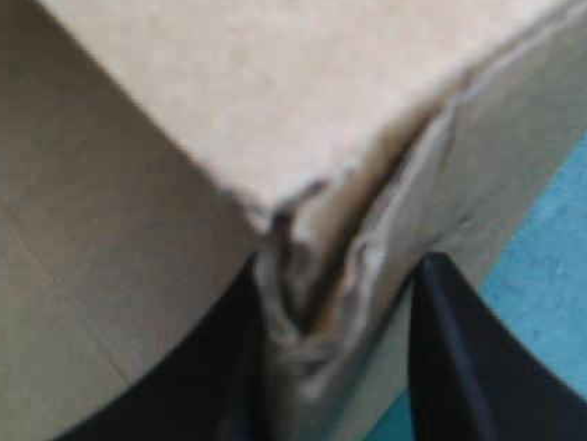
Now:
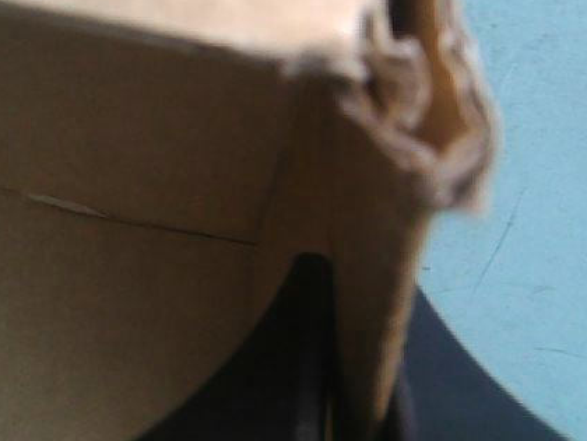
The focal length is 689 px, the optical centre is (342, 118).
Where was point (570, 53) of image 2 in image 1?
out of view
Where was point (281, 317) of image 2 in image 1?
on the gripper
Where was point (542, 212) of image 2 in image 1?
out of view
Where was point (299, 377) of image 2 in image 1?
on the gripper
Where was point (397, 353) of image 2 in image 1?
on the gripper
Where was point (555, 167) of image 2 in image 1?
out of view
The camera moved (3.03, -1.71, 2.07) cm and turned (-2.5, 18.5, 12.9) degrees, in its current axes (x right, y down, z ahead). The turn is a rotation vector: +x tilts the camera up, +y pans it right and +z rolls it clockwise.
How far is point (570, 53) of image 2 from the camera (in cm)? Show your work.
Match in image 1: out of view, so can't triangulate
Depth by eye ≈ 28.9 cm
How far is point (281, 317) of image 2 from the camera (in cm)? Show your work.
Match in image 1: it moves with the camera, so can't triangulate
Depth by eye ≈ 9.4 cm
